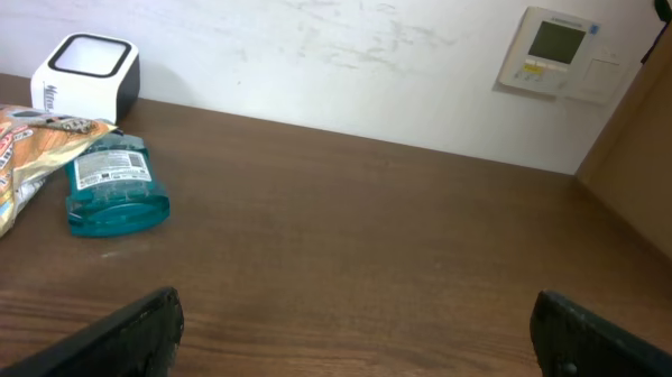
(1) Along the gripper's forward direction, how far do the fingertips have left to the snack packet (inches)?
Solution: 8.9
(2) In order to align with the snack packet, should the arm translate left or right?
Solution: left
